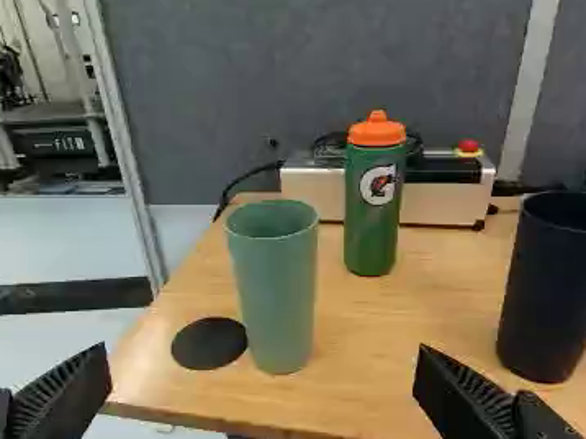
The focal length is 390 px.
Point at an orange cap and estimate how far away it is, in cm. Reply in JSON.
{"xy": [377, 130], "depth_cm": 46.3}
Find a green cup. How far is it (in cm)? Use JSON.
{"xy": [279, 338], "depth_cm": 38.2}
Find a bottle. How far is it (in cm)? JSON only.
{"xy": [374, 174], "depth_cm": 47.7}
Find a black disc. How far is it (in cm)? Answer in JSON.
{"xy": [210, 343], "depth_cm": 46.0}
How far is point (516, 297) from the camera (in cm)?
35.5
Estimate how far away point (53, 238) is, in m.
2.390
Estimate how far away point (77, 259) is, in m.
2.107
